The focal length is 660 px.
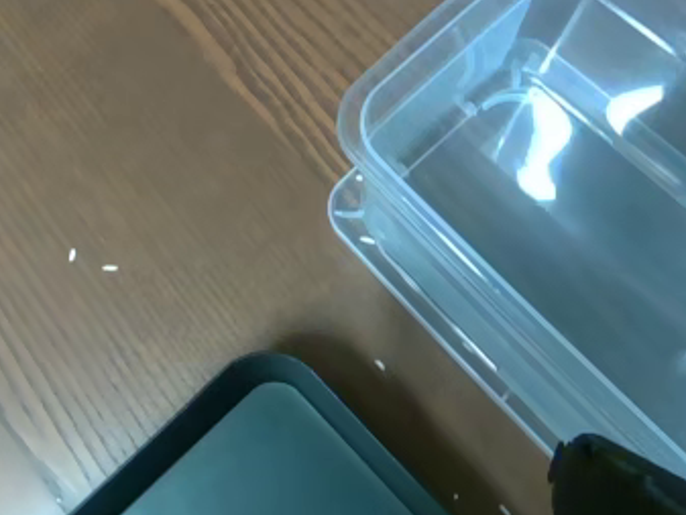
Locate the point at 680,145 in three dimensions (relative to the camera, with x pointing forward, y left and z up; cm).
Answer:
(31.9, -14.8, 5.0)

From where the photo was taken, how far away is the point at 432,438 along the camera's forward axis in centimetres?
30.4

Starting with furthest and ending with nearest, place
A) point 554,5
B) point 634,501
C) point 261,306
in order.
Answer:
point 261,306
point 554,5
point 634,501

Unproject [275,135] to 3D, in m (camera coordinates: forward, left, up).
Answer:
(0.338, 0.035, 0.063)

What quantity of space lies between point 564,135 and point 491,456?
0.516 ft

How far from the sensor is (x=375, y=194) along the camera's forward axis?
241mm

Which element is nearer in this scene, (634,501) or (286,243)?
(634,501)

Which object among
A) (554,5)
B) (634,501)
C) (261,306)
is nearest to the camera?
(634,501)

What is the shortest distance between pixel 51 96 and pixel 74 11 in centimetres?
5.4

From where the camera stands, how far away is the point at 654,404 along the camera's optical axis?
31.2 centimetres

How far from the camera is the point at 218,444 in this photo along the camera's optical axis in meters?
0.296

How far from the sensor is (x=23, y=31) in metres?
0.348

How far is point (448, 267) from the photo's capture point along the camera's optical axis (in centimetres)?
22.9

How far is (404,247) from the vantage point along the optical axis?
305mm

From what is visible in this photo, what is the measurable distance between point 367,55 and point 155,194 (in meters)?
0.132

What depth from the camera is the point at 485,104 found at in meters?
0.341

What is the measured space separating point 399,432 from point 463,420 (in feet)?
0.093

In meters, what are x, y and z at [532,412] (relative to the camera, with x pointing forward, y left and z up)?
(0.306, -0.081, -0.067)

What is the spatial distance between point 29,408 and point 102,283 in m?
0.069

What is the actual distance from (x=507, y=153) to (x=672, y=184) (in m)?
0.075

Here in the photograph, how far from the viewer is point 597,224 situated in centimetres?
33.1

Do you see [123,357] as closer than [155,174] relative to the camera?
Yes

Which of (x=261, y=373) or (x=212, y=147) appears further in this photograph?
(x=212, y=147)
